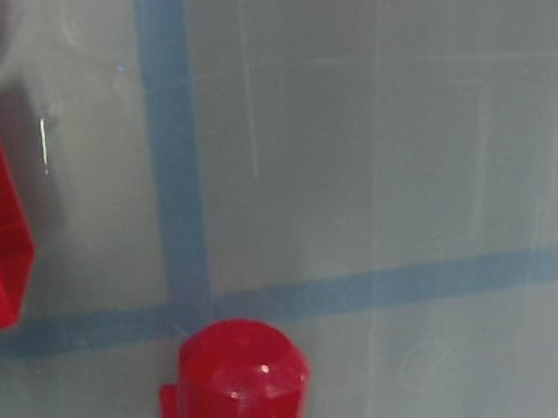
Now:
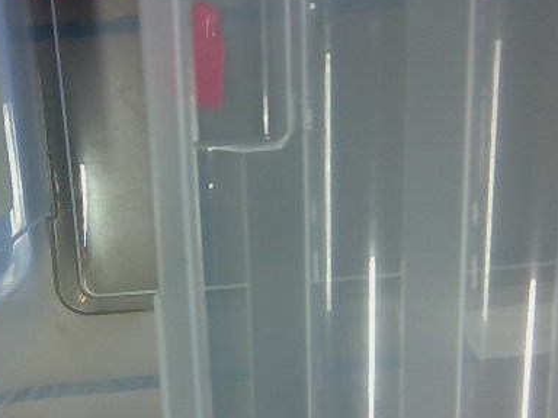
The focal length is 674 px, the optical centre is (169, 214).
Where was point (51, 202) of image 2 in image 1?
out of view
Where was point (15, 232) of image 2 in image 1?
out of view
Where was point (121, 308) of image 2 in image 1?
out of view
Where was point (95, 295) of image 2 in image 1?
out of view
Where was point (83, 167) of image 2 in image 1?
out of view
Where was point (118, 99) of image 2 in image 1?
out of view
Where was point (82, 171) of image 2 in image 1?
out of view
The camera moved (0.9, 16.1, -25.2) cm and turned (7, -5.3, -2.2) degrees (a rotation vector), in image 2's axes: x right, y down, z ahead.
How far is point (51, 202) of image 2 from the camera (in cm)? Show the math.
Same point in image 1: out of view, so can't triangulate
Depth ≈ 42.6 cm
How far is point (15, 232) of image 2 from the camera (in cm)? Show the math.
Same point in image 1: out of view, so can't triangulate
Depth ≈ 38.3 cm
